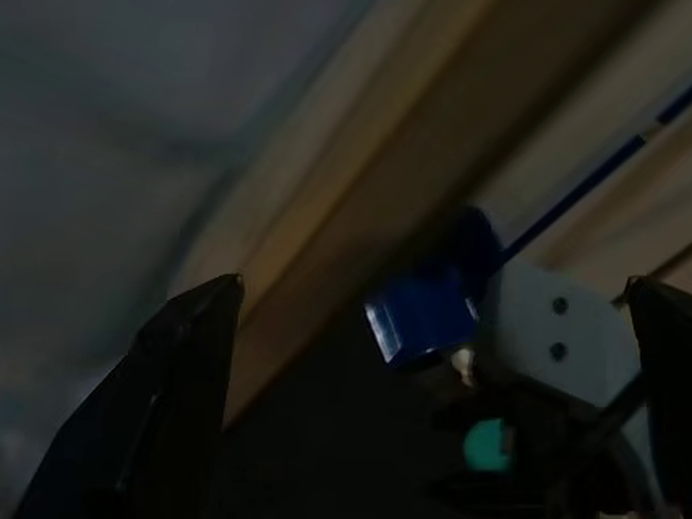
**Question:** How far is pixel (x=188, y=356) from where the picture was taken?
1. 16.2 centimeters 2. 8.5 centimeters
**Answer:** 2.

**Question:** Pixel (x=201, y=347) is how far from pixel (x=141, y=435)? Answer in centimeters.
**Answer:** 1.9 centimeters

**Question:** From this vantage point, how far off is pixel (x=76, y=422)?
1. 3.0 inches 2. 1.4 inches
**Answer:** 1.

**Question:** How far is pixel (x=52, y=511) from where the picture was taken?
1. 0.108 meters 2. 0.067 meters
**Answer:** 2.

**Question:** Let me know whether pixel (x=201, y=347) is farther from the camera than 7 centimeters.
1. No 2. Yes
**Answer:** 2.

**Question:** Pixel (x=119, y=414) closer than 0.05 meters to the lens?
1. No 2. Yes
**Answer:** 1.

